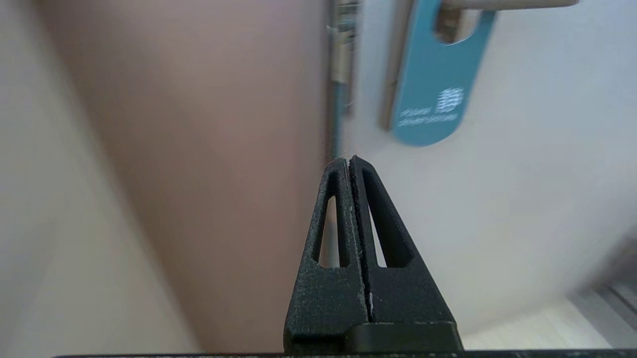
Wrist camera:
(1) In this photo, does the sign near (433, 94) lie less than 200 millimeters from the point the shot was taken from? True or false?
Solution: false
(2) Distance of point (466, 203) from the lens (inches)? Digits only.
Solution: 23.5
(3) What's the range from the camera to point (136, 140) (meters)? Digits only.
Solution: 0.454
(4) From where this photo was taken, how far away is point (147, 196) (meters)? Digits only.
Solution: 0.514
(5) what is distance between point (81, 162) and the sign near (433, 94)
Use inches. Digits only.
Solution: 15.2
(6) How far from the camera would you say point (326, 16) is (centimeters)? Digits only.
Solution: 37.5
